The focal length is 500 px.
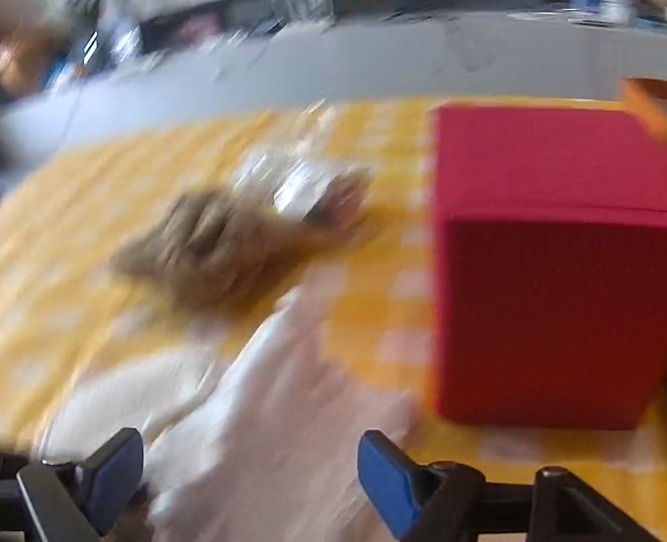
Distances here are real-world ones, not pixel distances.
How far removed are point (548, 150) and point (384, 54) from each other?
1.600 meters

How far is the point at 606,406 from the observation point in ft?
0.708

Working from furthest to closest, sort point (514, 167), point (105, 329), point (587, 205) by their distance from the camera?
point (105, 329), point (514, 167), point (587, 205)

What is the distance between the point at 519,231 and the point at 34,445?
0.955ft

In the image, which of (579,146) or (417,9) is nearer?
(579,146)

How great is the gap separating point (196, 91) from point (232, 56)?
0.715ft

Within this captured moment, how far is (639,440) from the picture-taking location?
0.695 feet

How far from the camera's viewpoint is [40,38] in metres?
1.939

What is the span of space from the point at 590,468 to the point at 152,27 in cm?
232.2

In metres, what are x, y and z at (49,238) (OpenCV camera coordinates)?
(-0.303, -0.041, 0.483)

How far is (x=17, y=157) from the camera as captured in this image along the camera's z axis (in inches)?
87.26

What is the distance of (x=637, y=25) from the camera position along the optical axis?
1419 millimetres

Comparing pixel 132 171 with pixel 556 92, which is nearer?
pixel 132 171

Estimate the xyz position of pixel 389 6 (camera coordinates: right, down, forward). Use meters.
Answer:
(0.249, -1.025, 1.762)

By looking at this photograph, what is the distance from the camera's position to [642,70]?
1.440 metres

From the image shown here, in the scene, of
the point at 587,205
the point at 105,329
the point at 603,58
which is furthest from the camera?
the point at 603,58

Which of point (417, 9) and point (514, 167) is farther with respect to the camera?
point (417, 9)

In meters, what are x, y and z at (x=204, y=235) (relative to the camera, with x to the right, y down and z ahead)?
(-0.081, -0.024, 0.313)

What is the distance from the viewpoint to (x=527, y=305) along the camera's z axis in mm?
195

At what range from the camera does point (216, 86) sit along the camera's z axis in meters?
1.834

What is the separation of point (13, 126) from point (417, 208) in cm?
248.0

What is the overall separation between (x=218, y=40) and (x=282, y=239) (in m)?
1.808

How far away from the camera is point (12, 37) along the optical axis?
6.123ft
